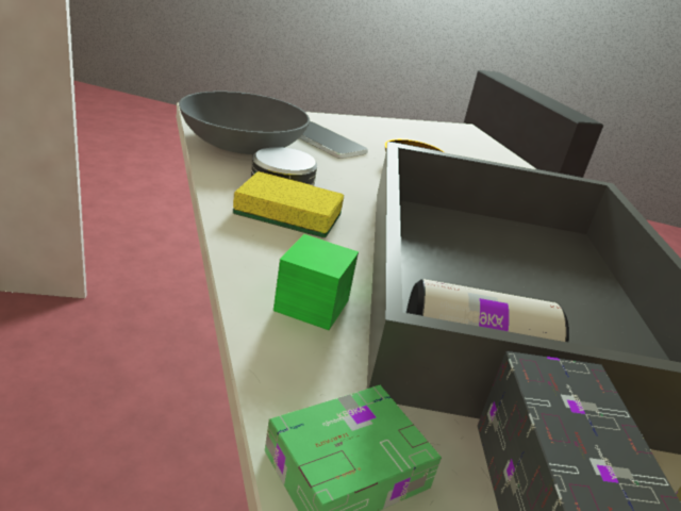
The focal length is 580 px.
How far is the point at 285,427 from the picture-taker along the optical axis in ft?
1.185

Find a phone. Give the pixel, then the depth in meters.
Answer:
[332, 142], 0.924 meters

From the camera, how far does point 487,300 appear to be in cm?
46.0

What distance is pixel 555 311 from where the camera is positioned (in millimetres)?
462

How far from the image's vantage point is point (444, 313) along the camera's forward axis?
44.9cm

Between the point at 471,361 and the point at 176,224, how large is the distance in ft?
5.685

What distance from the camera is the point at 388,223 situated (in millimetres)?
540

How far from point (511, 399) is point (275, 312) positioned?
0.224m

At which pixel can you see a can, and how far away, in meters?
(285, 164), 0.734 meters

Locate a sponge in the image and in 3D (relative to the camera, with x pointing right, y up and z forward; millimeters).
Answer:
[288,204], at (-58, 57, 648)

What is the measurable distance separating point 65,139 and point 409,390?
120.0cm

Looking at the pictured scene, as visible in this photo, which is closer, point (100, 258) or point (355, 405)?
point (355, 405)

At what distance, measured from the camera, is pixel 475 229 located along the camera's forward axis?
735 mm

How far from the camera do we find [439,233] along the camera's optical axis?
70.7 cm

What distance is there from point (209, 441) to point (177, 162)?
5.057 feet

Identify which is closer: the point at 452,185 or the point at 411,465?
the point at 411,465

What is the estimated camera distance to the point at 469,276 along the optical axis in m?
0.626

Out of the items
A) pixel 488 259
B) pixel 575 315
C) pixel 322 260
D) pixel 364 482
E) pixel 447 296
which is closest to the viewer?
pixel 364 482

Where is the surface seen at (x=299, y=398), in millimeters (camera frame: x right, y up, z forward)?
(-30, -106, 428)

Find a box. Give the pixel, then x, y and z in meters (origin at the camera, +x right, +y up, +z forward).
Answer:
(350, 454), at (0.006, -0.121, 0.351)

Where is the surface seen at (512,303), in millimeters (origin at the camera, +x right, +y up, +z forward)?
(137, -39, 462)
